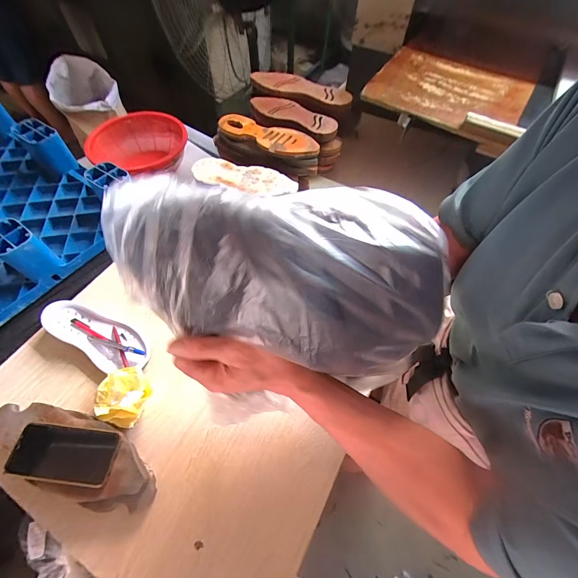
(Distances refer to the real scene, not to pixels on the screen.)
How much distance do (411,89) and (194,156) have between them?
1.03 meters

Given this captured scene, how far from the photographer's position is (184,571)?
1.405 ft

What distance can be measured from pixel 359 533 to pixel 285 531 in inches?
35.78

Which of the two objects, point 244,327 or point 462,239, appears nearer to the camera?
point 244,327

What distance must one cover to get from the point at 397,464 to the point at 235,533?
0.34 m

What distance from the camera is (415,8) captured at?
0.86m

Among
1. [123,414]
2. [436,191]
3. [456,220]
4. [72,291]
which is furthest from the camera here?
[436,191]

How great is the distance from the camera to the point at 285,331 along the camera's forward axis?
24.0cm

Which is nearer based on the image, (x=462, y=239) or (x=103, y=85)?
(x=462, y=239)

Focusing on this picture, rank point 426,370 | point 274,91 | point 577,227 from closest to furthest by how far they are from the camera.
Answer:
point 577,227
point 426,370
point 274,91

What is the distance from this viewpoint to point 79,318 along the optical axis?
24.32 inches

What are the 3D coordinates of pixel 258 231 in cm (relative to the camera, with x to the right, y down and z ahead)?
(-2.3, -4.3, 21.5)

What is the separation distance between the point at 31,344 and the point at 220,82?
69.09 inches

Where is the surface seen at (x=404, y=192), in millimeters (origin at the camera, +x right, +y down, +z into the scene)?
(407, -338, 1005)

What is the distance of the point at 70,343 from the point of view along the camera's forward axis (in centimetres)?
58.8

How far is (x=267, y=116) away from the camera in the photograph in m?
0.82

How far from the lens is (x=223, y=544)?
0.45 m

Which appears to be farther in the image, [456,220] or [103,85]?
[103,85]

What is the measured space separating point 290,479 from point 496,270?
0.45 meters

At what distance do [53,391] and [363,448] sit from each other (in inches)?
24.13

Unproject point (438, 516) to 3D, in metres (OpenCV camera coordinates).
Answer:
(0.133, 0.203, 0.255)

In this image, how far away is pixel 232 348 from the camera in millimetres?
267

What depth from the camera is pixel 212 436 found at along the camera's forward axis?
1.721 ft
